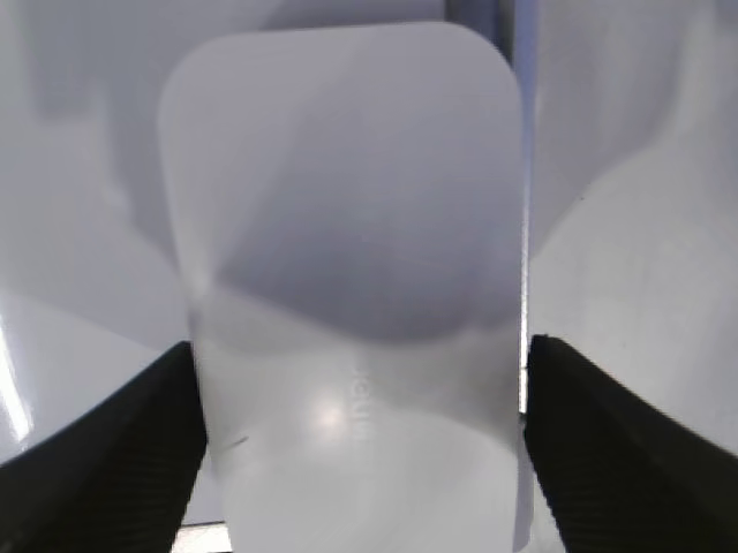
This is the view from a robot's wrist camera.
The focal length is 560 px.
i need the depth for the white eraser seen at (347, 265)
[inches] A rough figure will do. Don't use digits. Answer: Four inches.
Do you think pixel (137, 128) or pixel (569, 500) is closer to the camera? Answer: Pixel (569, 500).
If you stretched a string from pixel (112, 73) straight to pixel (429, 516), how long would it be? [inches] A rough figure will do. Don't use digits. Answer: Five inches.
For this image, determine the depth of pixel (174, 491). [inches] A rough figure will do. Don't use digits. Answer: Four inches.
Tell me how far it is between the white eraser seen at (347, 265) and pixel (174, 491). [inches] A rough figure will do. Don't use digits. Answer: Two inches.
Estimate the true distance between pixel (291, 186) and pixel (4, 192). [inches] A rough figure will do. Don't use digits. Answer: Three inches.
In terms of distance from the camera, by what margin does pixel (429, 516) exceed pixel (291, 186)? [inches] A rough figure will do. Don't use digits. Answer: One inch.
